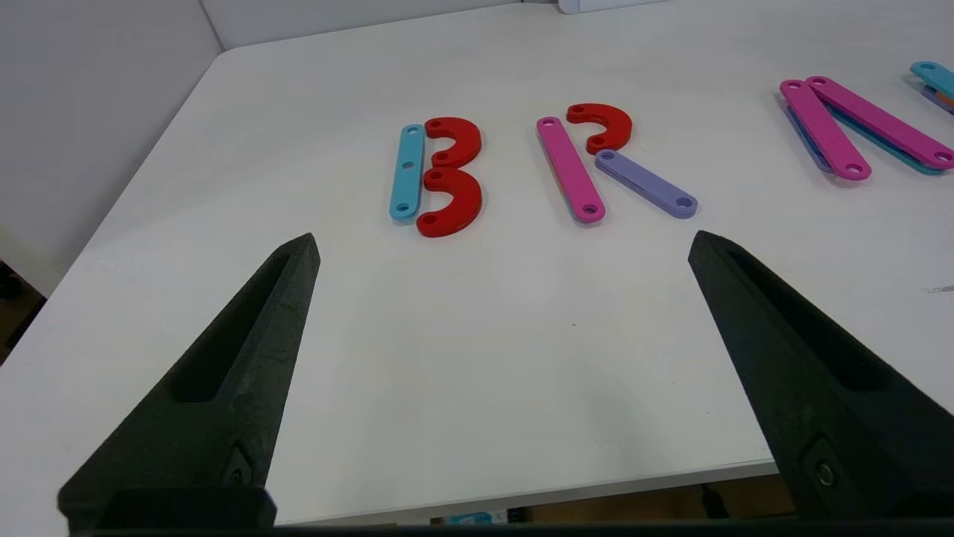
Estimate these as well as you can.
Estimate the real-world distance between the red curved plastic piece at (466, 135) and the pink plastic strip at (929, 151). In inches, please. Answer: 12.3 inches
